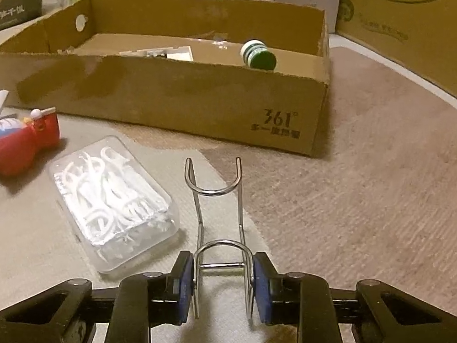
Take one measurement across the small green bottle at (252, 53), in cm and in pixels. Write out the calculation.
Actual size ≈ 4.0 cm
Edge pixels: (240, 51), (276, 58)
Size in pixels = sqrt((276 - 240)^2 + (58 - 51)^2) = 37 px
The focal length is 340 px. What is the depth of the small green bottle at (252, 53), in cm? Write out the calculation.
Distance from the camera = focal length * actual size / size in pixels = 340 * 4.0 / 37 = 36.8 cm
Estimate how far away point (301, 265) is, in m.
0.192
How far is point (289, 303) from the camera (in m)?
0.092
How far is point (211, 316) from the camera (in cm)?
16.8
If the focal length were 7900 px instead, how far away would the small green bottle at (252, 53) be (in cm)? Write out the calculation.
Distance from the camera = focal length * actual size / size in pixels = 7900 * 4.0 / 37 = 854.1 cm
